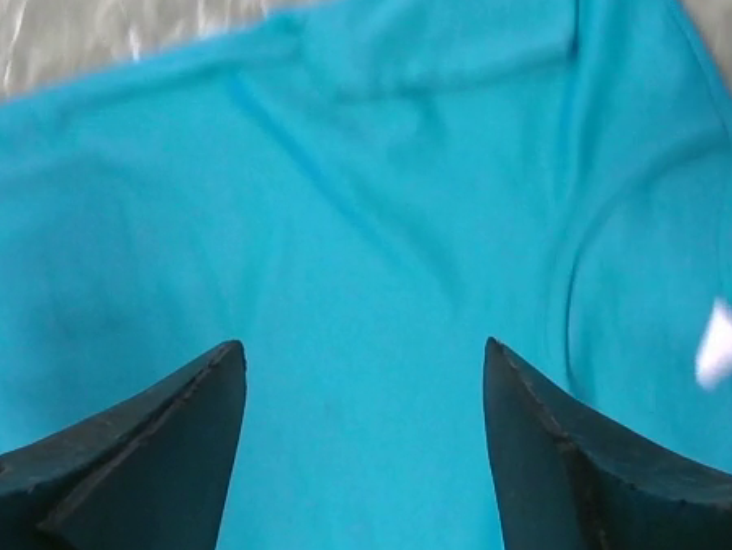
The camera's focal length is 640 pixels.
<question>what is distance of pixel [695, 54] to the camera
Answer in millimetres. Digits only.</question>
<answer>276</answer>
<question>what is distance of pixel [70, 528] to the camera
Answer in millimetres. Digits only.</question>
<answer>68</answer>
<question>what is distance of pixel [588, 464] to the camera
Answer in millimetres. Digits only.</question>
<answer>77</answer>
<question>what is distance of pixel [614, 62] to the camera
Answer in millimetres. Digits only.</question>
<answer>292</answer>
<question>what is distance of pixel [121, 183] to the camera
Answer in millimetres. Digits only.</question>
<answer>449</answer>
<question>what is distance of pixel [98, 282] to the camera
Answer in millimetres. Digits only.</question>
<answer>462</answer>
